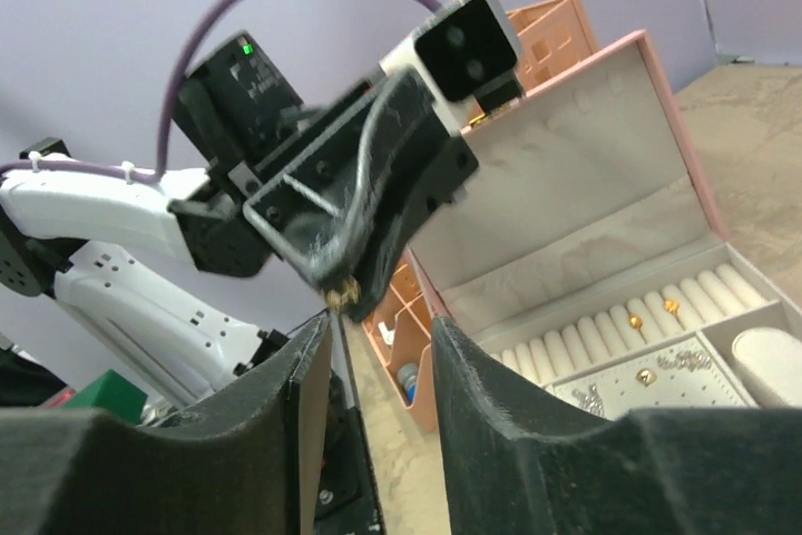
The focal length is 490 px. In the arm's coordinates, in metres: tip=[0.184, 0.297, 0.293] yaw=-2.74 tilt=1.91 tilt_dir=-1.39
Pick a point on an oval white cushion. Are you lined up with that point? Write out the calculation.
Oval white cushion: pixel (791, 378)
Where the gripper would land if lowered straight down: below the image
Error right in the image ~ 0.142 m
Error up in the image ~ 0.079 m
Image right, in the arm's axes = (cos(yaw), sin(yaw)) = (cos(-2.74), sin(-2.74)) = (-0.920, -0.391)
Image up, in the arm's axes = (-sin(yaw), cos(yaw)) = (0.391, -0.920)
Move = error right * image right + error up * image up = 0.142 * (-0.920, -0.391) + 0.079 * (0.391, -0.920) = (-0.100, -0.128) m
New position = tip + move = (0.184, 0.297) + (-0.100, -0.128) = (0.084, 0.169) m
Length of the move = sqrt((-0.100)**2 + (-0.128)**2) = 0.162 m
Lined up (within 0.02 m)? 0.162 >= 0.02, so no
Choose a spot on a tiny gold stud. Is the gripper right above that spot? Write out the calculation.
Tiny gold stud: pixel (646, 376)
Where the gripper would land if lowered straight down: below the image
Error right in the image ~ 0.082 m
Error up in the image ~ 0.126 m
Image right, in the arm's axes = (cos(yaw), sin(yaw)) = (cos(-2.74), sin(-2.74)) = (-0.920, -0.391)
Image up, in the arm's axes = (-sin(yaw), cos(yaw)) = (0.391, -0.920)
Move = error right * image right + error up * image up = 0.082 * (-0.920, -0.391) + 0.126 * (0.391, -0.920) = (-0.026, -0.148) m
New position = tip + move = (0.184, 0.297) + (-0.026, -0.148) = (0.158, 0.149) m
Length of the move = sqrt((-0.026)**2 + (-0.148)**2) = 0.150 m
Lined up (within 0.02 m)? 0.150 >= 0.02, so no
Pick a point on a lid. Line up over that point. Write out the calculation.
Lid: pixel (587, 200)
Where the gripper would land if lowered straight down: below the image
Error right in the image ~ 0.114 m
Error up in the image ~ 0.241 m
Image right, in the arm's axes = (cos(yaw), sin(yaw)) = (cos(-2.74), sin(-2.74)) = (-0.920, -0.391)
Image up, in the arm's axes = (-sin(yaw), cos(yaw)) = (0.391, -0.920)
Move = error right * image right + error up * image up = 0.114 * (-0.920, -0.391) + 0.241 * (0.391, -0.920) = (-0.011, -0.266) m
New position = tip + move = (0.184, 0.297) + (-0.011, -0.266) = (0.173, 0.031) m
Length of the move = sqrt((-0.011)**2 + (-0.266)**2) = 0.266 m
Lined up to begin with (within 0.02 m)? 0.266 >= 0.02, so no
